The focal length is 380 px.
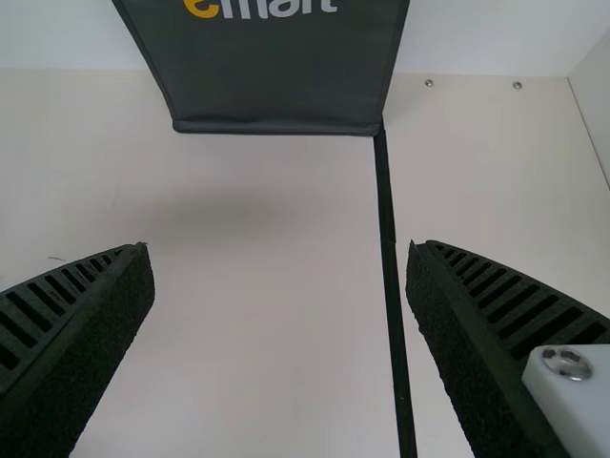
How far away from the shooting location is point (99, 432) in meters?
0.373

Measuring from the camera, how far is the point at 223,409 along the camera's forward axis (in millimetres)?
384

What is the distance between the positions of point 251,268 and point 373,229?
0.522ft

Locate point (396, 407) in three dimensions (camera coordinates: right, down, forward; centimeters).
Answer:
(9.4, 18.6, 38.7)

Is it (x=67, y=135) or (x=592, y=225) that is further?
(x=67, y=135)

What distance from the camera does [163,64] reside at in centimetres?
43.6

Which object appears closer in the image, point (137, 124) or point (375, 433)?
point (375, 433)

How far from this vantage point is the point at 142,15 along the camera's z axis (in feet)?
1.244

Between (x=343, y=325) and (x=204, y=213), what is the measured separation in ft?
0.732

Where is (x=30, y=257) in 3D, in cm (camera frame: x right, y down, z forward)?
(-33.6, 3.5, 45.3)

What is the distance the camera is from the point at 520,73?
58.6 cm

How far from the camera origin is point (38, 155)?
51.7 cm

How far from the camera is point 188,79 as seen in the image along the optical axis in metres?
0.457

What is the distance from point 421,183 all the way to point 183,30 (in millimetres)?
340

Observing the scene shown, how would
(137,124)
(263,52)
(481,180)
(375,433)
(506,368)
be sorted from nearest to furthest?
(506,368), (375,433), (263,52), (481,180), (137,124)

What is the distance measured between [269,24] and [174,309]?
328 mm

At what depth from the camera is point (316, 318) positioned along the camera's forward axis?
0.425m

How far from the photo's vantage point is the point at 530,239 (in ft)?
1.535

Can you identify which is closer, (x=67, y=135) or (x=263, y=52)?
(x=263, y=52)

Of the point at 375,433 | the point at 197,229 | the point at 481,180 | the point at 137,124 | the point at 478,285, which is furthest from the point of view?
the point at 137,124

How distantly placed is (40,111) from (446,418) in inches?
26.56

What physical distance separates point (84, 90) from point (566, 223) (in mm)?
712

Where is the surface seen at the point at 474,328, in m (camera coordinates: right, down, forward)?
(0.035, 0.021, 0.076)
